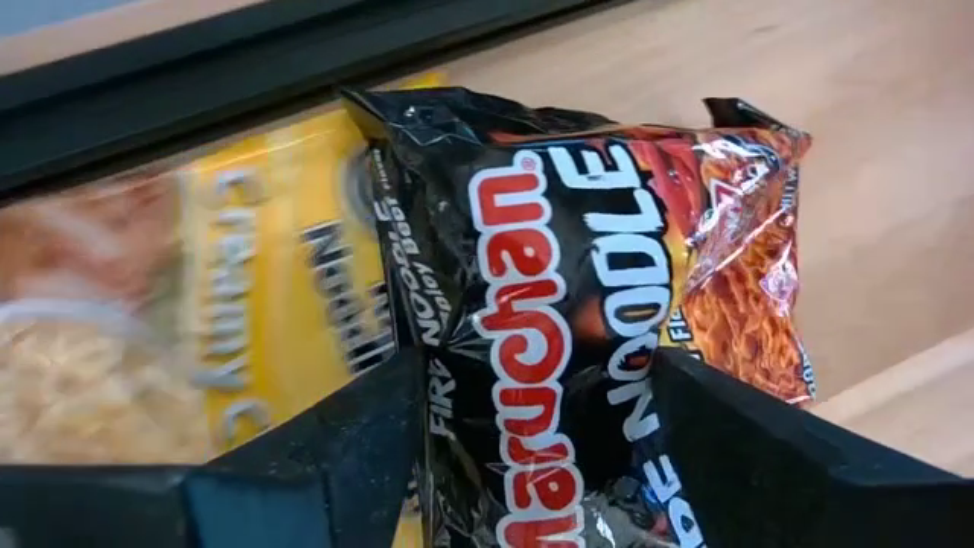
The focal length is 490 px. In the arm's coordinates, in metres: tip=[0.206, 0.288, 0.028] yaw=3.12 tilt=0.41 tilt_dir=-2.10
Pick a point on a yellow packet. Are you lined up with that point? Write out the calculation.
Yellow packet: pixel (169, 306)
Spot straight below the gripper: (537, 364)
Offset right in the picture ≈ -0.076 m
Offset up in the picture ≈ 0.013 m
Picture right, in the arm's axes = (cos(yaw), sin(yaw)) = (cos(3.12), sin(3.12)) = (-1.000, 0.022)
Picture up, in the arm's axes = (-sin(yaw), cos(yaw)) = (-0.022, -1.000)
Move = offset right · picture right + offset up · picture up = -0.076 · (-1.000, 0.022) + 0.013 · (-0.022, -1.000) = (0.076, -0.015) m
Goal = tip + move = (0.206, 0.288) + (0.076, -0.015) = (0.282, 0.273) m
Distance to move = √(0.076² + (-0.015)²) = 0.077 m
Lined up (within 0.02 m)? 0.077 ≥ 0.02, so no
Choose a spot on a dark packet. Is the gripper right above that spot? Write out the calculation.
Dark packet: pixel (594, 289)
Spot straight below the gripper: (537, 364)
Offset right in the picture ≈ 0.004 m
Offset up in the picture ≈ 0.017 m
Picture right, in the arm's axes = (cos(yaw), sin(yaw)) = (cos(3.12), sin(3.12)) = (-1.000, 0.022)
Picture up, in the arm's axes = (-sin(yaw), cos(yaw)) = (-0.022, -1.000)
Move = offset right · picture right + offset up · picture up = 0.004 · (-1.000, 0.022) + 0.017 · (-0.022, -1.000) = (-0.004, -0.017) m
Goal = tip + move = (0.206, 0.288) + (-0.004, -0.017) = (0.202, 0.271) m
Distance to move = √((-0.004)² + (-0.017)²) = 0.017 m
Lined up (within 0.02 m)? 0.017 < 0.02, so yes
